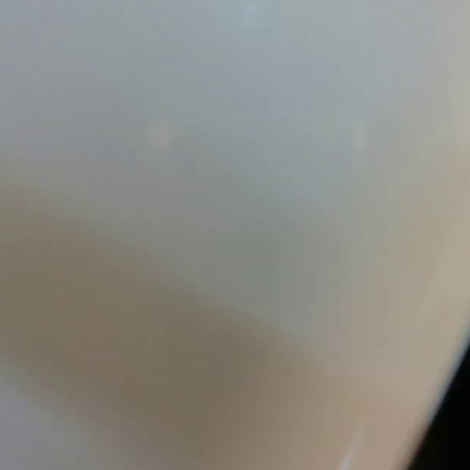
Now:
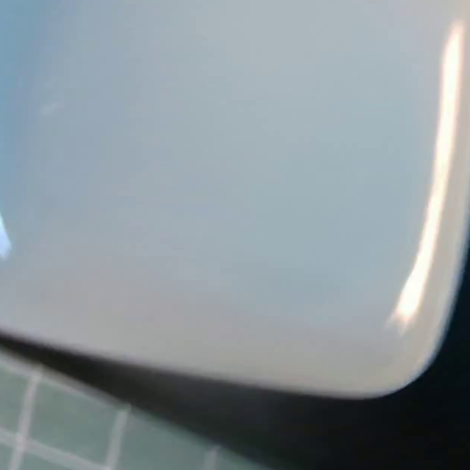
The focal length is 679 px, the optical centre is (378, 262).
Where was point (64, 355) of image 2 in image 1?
out of view
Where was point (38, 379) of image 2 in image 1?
out of view
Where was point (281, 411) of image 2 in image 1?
out of view
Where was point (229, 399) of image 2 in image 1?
out of view
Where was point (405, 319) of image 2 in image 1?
out of view
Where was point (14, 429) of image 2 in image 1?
out of view
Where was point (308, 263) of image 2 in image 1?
out of view
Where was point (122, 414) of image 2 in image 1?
out of view
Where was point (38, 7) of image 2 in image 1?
out of view
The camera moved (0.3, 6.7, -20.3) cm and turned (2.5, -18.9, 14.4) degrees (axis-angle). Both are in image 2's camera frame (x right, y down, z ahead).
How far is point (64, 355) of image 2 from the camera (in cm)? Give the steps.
In image 1: out of view, so can't triangulate
Depth ≈ 33.1 cm
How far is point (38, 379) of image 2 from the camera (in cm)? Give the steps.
In image 1: out of view, so can't triangulate
Depth ≈ 33.7 cm
